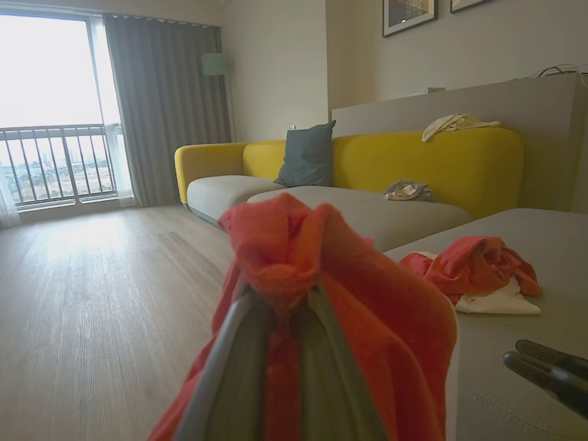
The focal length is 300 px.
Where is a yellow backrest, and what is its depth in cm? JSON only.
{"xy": [467, 163], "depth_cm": 119.4}
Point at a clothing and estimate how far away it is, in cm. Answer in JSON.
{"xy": [405, 190], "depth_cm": 126.7}
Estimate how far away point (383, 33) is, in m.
2.02
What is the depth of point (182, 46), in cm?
311.2
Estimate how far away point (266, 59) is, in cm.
268.9
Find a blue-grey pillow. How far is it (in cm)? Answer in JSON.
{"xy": [307, 169], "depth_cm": 183.5}
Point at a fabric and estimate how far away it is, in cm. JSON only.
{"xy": [459, 121], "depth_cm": 129.9}
